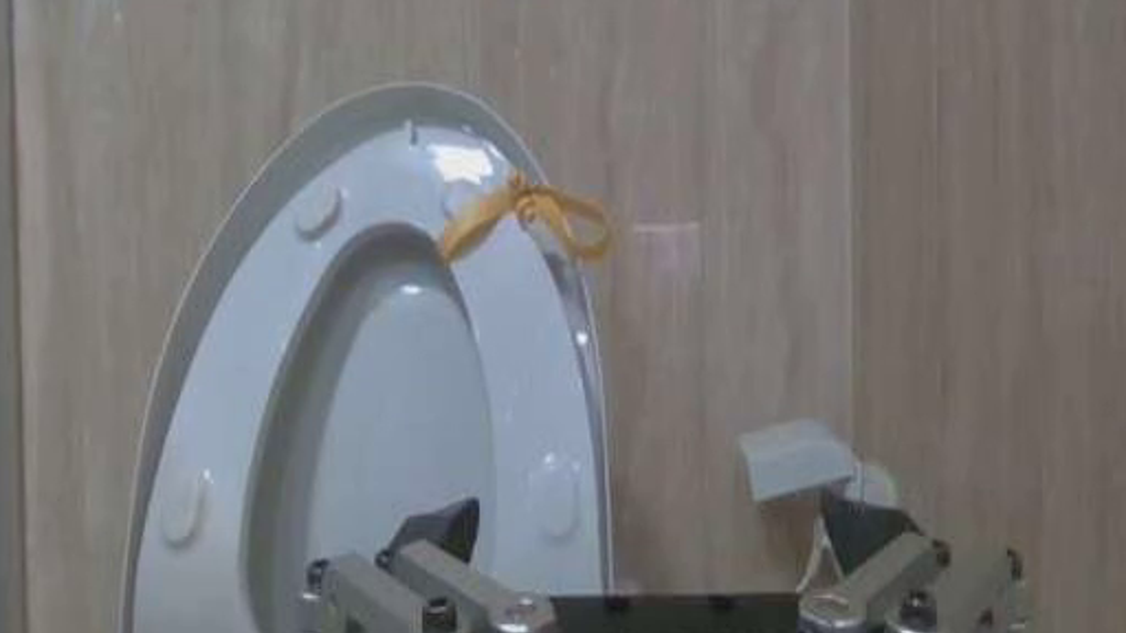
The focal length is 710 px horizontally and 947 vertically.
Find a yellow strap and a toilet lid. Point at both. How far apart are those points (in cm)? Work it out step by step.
Yellow strap: pixel (544, 203), depth ≈ 61.0 cm
Toilet lid: pixel (352, 383), depth ≈ 64.2 cm
Offset in the image plane ≈ 21.4 cm
Depth offset = 64.2 − 61.0 = 3.2 cm
Total distance = √(offset in the image plane² + depth offset²) = √(21.4² + 3.2²) = 21.6 cm
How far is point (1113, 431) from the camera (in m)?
0.407
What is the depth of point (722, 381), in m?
0.907
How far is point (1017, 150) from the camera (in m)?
0.513
